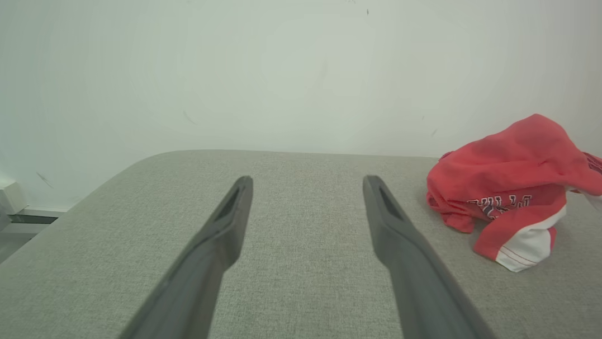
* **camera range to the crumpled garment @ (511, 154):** 25.6 cm
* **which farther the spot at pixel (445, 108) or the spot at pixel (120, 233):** the spot at pixel (445, 108)
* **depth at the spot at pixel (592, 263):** 24.9 cm
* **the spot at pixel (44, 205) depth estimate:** 77.3 cm
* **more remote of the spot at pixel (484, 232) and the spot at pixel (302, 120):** the spot at pixel (302, 120)
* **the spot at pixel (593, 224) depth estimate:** 30.0 cm
